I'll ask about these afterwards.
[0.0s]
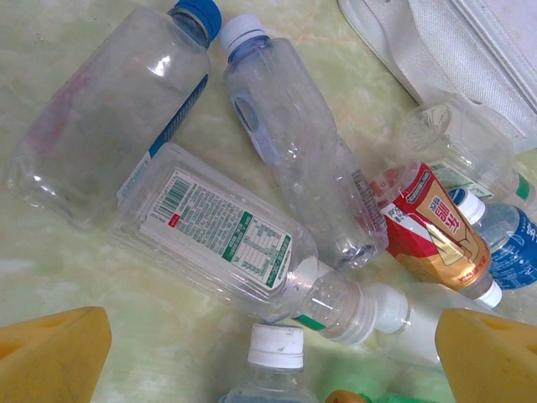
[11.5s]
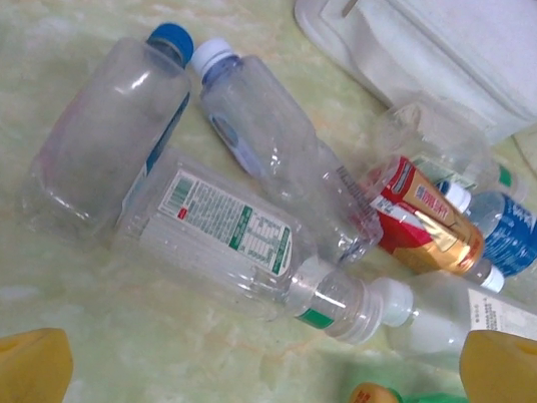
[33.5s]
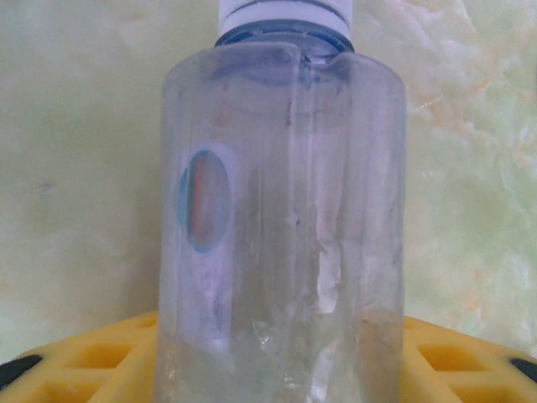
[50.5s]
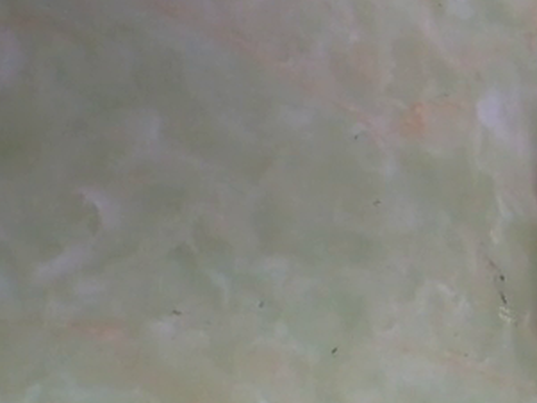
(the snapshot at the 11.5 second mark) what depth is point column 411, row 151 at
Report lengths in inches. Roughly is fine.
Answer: 13 inches.
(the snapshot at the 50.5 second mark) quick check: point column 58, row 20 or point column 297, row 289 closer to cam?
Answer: Point column 58, row 20.
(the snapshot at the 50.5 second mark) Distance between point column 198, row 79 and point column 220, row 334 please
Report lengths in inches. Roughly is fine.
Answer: 3 inches.
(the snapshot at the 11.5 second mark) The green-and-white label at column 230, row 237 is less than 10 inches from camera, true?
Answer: Yes.
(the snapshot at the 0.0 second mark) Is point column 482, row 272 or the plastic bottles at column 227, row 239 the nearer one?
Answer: The plastic bottles at column 227, row 239.
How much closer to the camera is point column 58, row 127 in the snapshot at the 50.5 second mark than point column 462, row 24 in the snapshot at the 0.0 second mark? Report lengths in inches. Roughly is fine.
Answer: 4 inches.
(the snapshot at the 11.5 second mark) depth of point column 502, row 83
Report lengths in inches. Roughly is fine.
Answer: 13 inches.
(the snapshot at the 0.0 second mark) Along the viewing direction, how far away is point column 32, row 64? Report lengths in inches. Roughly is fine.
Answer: 8 inches.
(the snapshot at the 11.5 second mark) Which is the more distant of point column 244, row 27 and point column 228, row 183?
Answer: Point column 244, row 27.
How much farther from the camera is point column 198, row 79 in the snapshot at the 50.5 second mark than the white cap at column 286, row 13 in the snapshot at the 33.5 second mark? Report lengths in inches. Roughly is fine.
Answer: 5 inches.
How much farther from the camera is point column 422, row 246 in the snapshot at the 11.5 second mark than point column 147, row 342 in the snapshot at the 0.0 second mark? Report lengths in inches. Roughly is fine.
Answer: 4 inches.
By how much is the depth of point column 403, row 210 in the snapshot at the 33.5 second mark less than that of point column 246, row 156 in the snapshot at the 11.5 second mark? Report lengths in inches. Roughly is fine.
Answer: 5 inches.
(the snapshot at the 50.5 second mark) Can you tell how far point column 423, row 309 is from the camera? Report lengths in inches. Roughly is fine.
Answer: 9 inches.
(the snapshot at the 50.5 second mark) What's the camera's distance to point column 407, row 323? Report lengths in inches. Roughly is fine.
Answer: 9 inches.
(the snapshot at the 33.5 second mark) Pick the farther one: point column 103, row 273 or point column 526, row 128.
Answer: Point column 526, row 128.
